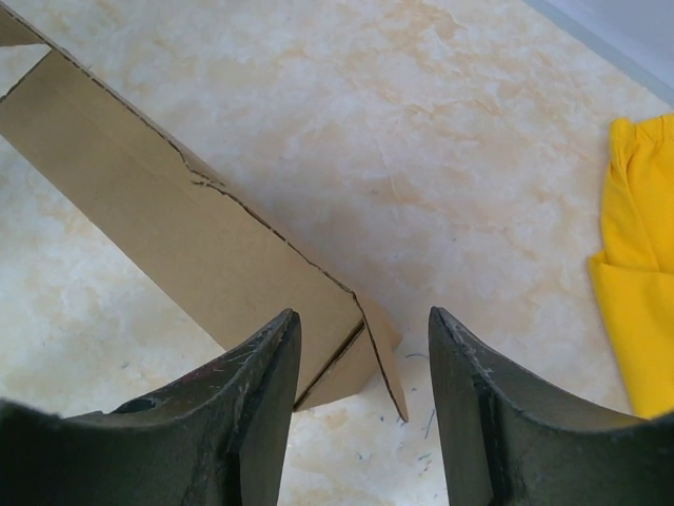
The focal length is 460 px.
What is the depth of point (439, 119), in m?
0.447
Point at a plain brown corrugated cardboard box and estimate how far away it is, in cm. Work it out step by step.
Pixel: (235, 273)
Endpoints: (131, 257), (206, 167)
Span in the image = sqrt((206 - 131)**2 + (257 - 167)**2) = 117 px
True span ~ 6.2 cm
Distance = focal length * true span / span in the image = 460 * 6.2 / 117 = 24.4 cm
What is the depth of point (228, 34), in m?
0.498
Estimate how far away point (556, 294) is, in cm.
39.1
